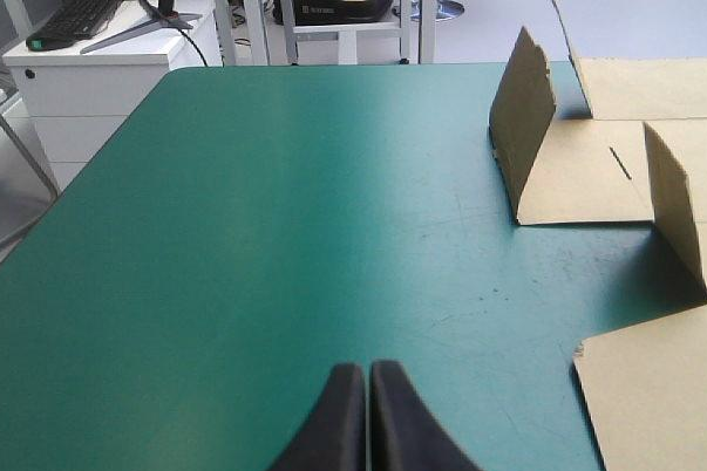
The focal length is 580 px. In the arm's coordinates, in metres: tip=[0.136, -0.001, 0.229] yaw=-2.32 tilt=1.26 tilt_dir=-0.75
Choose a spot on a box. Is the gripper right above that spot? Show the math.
Box: at (665, 423)
Where the gripper would land: below the picture
Error right in the picture ≈ 0.159 m
Error up in the picture ≈ 0.110 m
Picture right, in the arm's axes = (cos(yaw), sin(yaw)) = (cos(-2.32), sin(-2.32)) = (-0.681, -0.732)
Picture up, in the arm's axes = (-sin(yaw), cos(yaw)) = (0.732, -0.681)
Move = error right · picture right + error up · picture up = 0.159 · (-0.681, -0.732) + 0.110 · (0.732, -0.681) = (-0.028, -0.191) m
New position = tip + move = (0.136, -0.001) + (-0.028, -0.191) = (0.108, -0.192) m
Length of the move = √((-0.028)² + (-0.191)²) = 0.193 m
Lined up (within 0.02 m)? 0.193 ≥ 0.02, so no
